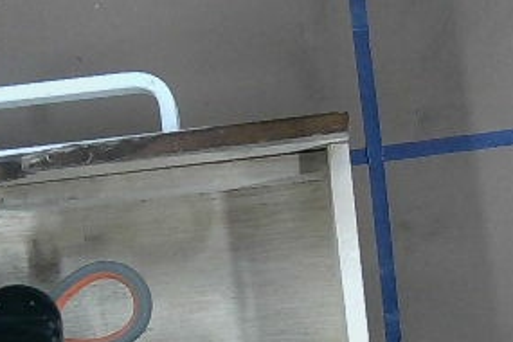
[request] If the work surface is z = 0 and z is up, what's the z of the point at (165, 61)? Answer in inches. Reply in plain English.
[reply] The point at (165, 61) is 0.0 in above the work surface.
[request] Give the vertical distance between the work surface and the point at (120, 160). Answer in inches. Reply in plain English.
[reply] Relative to the work surface, the height of the point at (120, 160) is 6.9 in.
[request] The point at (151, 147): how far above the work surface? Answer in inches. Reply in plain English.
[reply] The point at (151, 147) is 6.9 in above the work surface.
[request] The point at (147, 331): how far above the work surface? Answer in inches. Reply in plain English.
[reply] Measured up from the work surface, the point at (147, 331) is at 4.6 in.
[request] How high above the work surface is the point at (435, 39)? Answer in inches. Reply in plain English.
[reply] The point at (435, 39) is 0.0 in above the work surface.
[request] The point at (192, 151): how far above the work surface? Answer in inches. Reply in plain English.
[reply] Relative to the work surface, the height of the point at (192, 151) is 6.9 in.
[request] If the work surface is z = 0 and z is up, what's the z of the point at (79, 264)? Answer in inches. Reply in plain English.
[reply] Relative to the work surface, the height of the point at (79, 264) is 4.5 in.
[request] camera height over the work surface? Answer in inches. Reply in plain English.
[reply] The camera is 20.9 in above the work surface.
